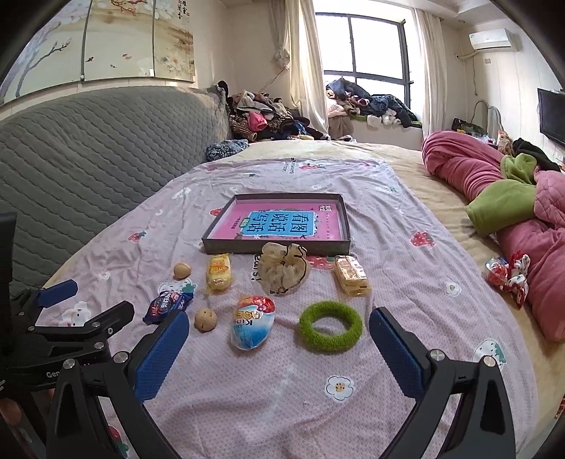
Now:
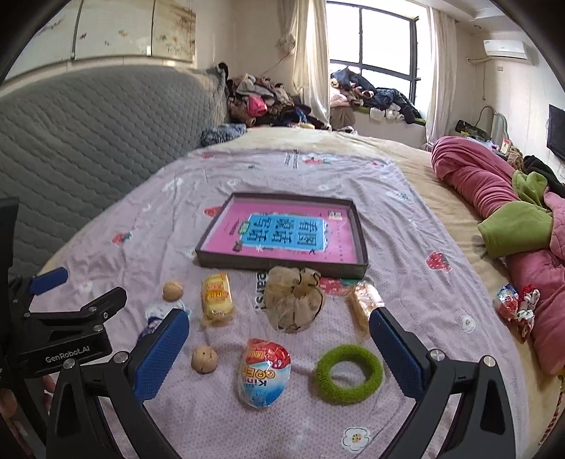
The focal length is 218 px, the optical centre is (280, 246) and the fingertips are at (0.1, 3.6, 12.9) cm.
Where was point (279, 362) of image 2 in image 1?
[264, 306]
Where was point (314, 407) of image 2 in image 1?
[298, 355]
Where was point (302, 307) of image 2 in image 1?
[289, 273]
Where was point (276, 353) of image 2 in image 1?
[263, 301]
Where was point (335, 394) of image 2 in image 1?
[316, 340]
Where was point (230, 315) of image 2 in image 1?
[229, 284]
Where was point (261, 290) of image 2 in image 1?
[257, 267]
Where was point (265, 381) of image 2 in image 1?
[251, 321]
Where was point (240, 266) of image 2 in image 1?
[240, 251]
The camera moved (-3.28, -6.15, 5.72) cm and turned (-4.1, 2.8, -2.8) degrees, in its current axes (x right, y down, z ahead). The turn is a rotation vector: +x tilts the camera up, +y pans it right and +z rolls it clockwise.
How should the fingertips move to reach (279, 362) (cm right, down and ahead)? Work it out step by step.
Same point in image 1: (264, 306)
Lens distortion: too large to triangulate
Depth by eye ≈ 19.1 cm
Right of the camera ≈ -0.1 cm
Down from the camera ≈ 11.3 cm
Offset = (right, down, depth) − fingertips = (-0.1, 11.3, 19.1) − (0.1, 3.6, 12.9) = (-0.2, 7.7, 6.2) cm
Between the fingers? no
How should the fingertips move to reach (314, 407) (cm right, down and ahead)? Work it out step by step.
Same point in image 1: (298, 355)
Lens distortion: too large to triangulate
Depth by eye ≈ 18.5 cm
Right of the camera ≈ 3.7 cm
Down from the camera ≈ 17.3 cm
Offset = (right, down, depth) − fingertips = (3.7, 17.3, 18.5) − (0.1, 3.6, 12.9) = (3.6, 13.7, 5.6) cm
Between the fingers? no
